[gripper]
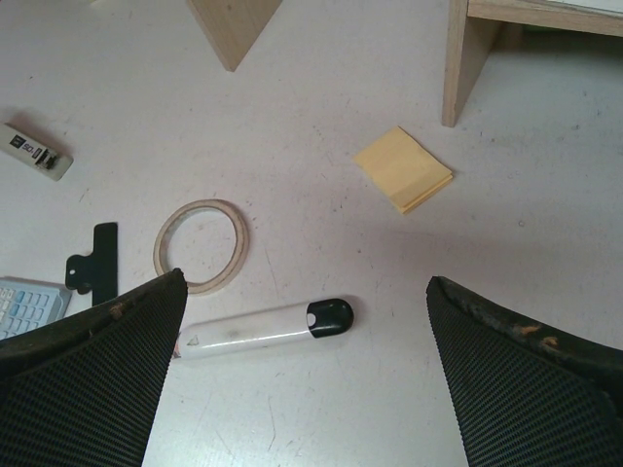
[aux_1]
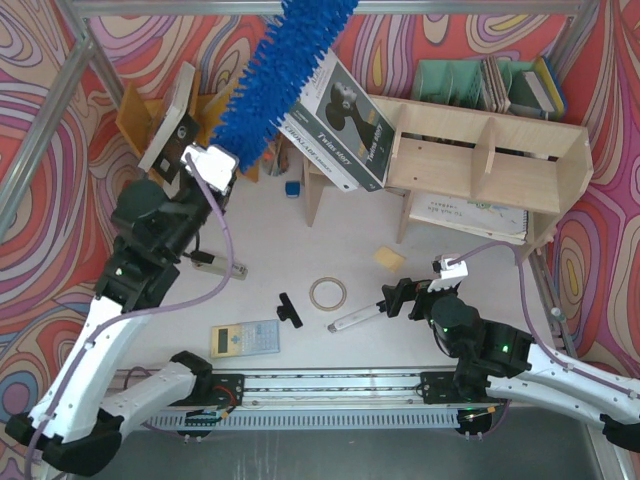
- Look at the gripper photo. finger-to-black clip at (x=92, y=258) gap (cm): 30.9
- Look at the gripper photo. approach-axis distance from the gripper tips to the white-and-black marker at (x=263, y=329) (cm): 5.5
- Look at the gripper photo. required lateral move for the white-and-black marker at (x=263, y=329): left
